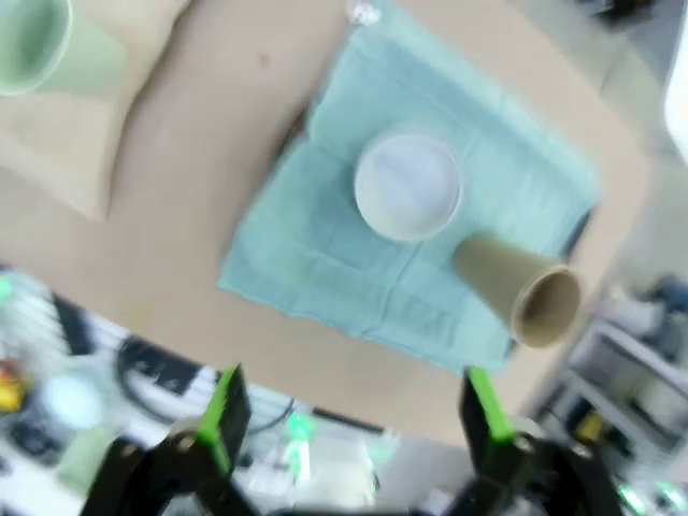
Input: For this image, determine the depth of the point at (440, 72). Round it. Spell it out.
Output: thirty-seven centimetres
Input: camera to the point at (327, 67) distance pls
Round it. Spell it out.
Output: thirty-eight centimetres
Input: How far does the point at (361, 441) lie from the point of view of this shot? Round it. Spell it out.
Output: seventy-two centimetres
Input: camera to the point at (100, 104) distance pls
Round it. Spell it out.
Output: thirty-four centimetres
